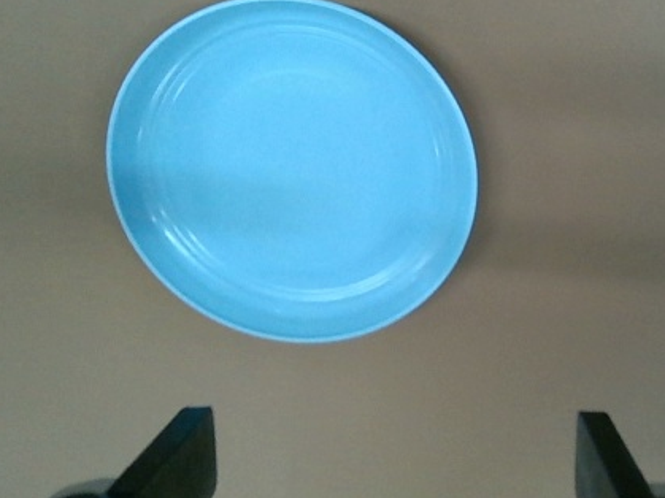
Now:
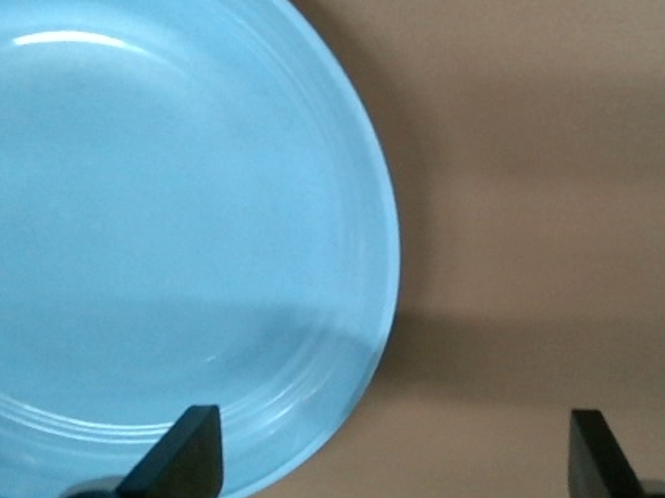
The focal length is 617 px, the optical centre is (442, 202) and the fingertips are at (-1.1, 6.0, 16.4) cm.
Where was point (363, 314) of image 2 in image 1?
[455, 217]
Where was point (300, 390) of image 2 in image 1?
[421, 259]
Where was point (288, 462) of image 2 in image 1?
[419, 297]
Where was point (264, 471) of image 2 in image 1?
[403, 306]
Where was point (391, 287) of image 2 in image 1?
[472, 199]
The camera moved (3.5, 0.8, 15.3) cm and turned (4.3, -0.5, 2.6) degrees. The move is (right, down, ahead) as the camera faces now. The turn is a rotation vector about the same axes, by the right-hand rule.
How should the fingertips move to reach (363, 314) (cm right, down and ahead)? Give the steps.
Same point in image 1: (455, 217)
Lens distortion: small
Corrected for the turn = (455, 217) rotated by (-4.3, 0.5, -2.6) degrees = (462, 263)
Parallax in x = 462 - 363 = 99 px
Pixels from centre = 462 - 442 = 20 px
Depth = (focal length · move right - pixels from centre · move ahead) / parallax = (617 · 3.5 - 20 · 15.3) / 99 = (2159.5 - 306) / 99 = 1853.5 / 99 = 18.7 cm
Right of the camera = (x - centre x) · depth / focal length = (363 - 442) · 18.7 / 617 = -2.4 cm
Down from the camera = (y - centre y) · depth / focal length = (314 - 202) · 18.7 / 617 = 3.4 cm
Offset = (right, down, depth) - fingertips = (-2.4, 3.4, 18.7) - (-1.1, 6.0, 16.4) = (-1.3, -2.6, 2.3) cm
Is that point where the fingertips would close? no
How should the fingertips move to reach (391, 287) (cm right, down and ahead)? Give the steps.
Same point in image 1: (472, 199)
Lens distortion: small
Corrected for the turn = (472, 199) rotated by (-4.3, 0.5, -2.6) degrees = (478, 244)
Parallax in x = 478 - 391 = 87 px
Pixels from centre = 478 - 442 = 36 px
Depth = (focal length · move right - pixels from centre · move ahead) / parallax = (617 · 3.5 - 36 · 15.3) / 87 = (2159.5 - 550.8) / 87 = 1608.7 / 87 = 18.5 cm
Right of the camera = (x - centre x) · depth / focal length = (391 - 442) · 18.5 / 617 = -1.5 cm
Down from the camera = (y - centre y) · depth / focal length = (287 - 202) · 18.5 / 617 = 2.5 cm
Offset = (right, down, depth) - fingertips = (-1.5, 2.5, 18.5) - (-1.1, 6.0, 16.4) = (-0.4, -3.5, 2.1) cm
Is that point where the fingertips would close? no
